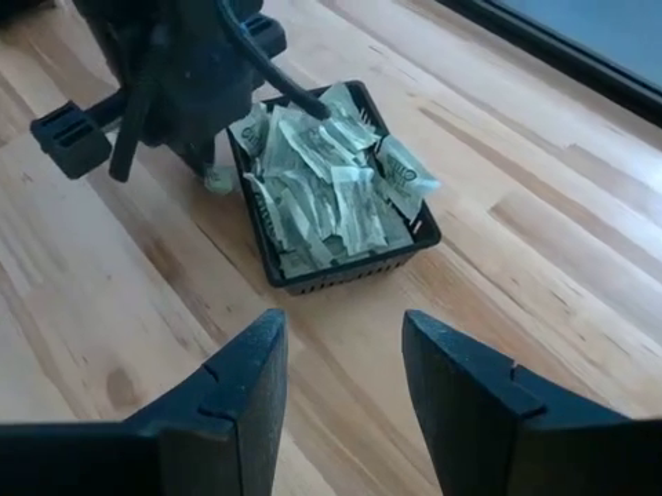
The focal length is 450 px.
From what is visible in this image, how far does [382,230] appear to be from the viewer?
0.302 meters

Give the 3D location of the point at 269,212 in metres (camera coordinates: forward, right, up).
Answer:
(0.297, -0.041, 0.023)

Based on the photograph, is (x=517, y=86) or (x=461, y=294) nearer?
(x=461, y=294)

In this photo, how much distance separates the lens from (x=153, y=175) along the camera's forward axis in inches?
14.62

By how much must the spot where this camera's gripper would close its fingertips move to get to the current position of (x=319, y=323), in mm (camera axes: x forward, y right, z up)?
(201, -14, -33)

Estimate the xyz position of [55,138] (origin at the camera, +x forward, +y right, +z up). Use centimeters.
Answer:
(26.5, -16.8, 6.7)

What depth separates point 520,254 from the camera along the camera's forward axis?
13.43 inches

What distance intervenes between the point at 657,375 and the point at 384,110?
28.7 centimetres

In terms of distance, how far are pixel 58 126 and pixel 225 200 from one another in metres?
0.129

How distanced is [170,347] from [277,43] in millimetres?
229

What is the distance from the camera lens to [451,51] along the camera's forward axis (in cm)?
45.4

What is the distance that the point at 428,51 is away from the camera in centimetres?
45.4

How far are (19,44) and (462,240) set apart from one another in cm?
48.9

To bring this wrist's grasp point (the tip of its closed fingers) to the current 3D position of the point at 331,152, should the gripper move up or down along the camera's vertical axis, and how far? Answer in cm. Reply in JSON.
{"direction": "up", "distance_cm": 8.6}

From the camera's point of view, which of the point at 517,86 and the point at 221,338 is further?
the point at 517,86

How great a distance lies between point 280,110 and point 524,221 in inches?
8.12

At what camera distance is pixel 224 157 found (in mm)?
381

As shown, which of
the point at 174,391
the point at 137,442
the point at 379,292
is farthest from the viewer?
the point at 379,292

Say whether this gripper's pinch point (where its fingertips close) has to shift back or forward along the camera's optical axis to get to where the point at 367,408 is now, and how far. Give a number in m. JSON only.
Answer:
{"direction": "forward", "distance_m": 0.174}

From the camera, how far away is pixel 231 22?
0.214m

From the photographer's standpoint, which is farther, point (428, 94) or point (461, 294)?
point (428, 94)

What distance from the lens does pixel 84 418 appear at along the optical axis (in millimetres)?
276

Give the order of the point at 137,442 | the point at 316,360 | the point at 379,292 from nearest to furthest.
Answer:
the point at 137,442
the point at 316,360
the point at 379,292

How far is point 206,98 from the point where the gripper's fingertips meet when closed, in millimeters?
190

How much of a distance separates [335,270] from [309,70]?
0.246 m

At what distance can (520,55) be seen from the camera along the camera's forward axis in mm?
453

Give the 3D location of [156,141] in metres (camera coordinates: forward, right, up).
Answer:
(0.301, -0.120, 0.073)
